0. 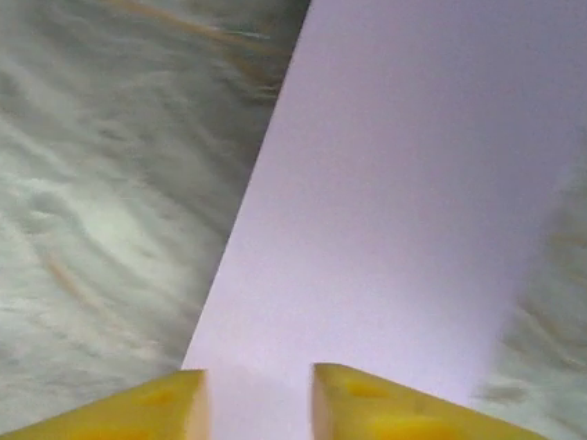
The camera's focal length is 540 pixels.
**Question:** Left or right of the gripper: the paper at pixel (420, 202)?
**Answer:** right

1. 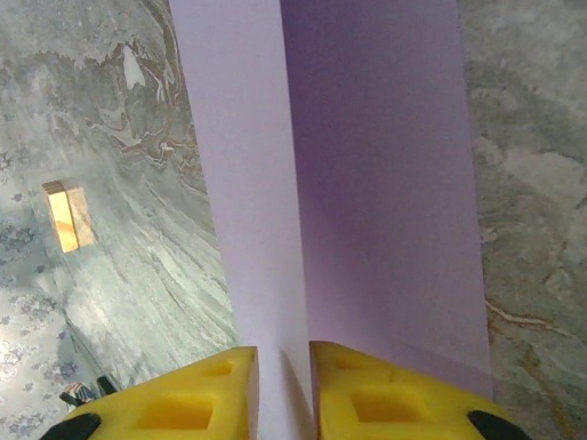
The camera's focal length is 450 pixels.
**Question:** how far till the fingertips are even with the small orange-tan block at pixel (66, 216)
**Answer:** 283 mm

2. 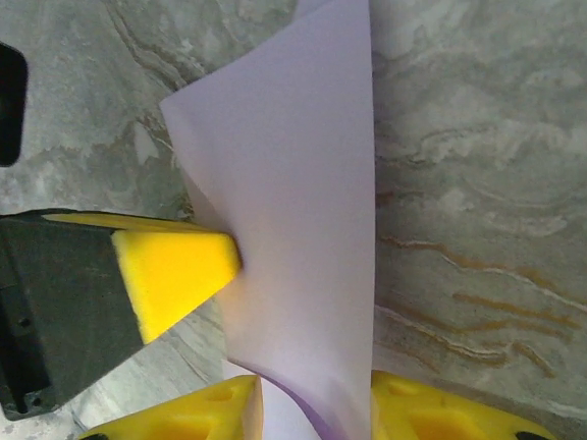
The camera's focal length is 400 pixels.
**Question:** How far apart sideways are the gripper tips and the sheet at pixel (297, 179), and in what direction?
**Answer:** left by 4 mm

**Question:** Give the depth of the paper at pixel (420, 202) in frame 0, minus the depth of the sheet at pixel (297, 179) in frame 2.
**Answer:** 49 mm

